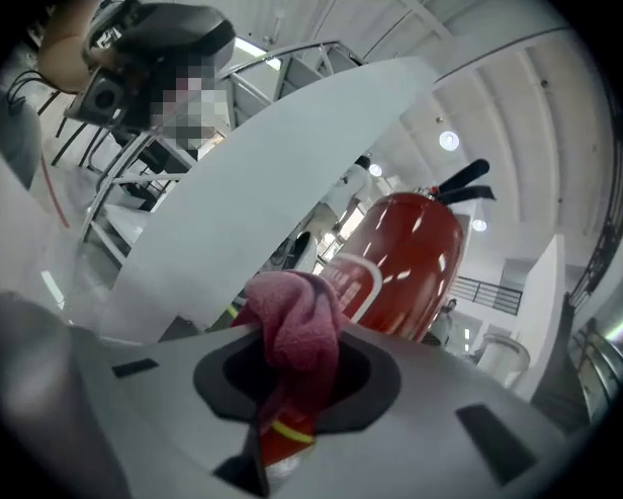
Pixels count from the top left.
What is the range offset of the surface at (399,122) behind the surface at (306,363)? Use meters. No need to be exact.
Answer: about 3.4m
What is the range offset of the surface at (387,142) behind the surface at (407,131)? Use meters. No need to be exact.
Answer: about 0.7m
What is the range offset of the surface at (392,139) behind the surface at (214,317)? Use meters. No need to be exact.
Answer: about 3.7m
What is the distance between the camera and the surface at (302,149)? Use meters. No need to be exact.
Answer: about 0.4m
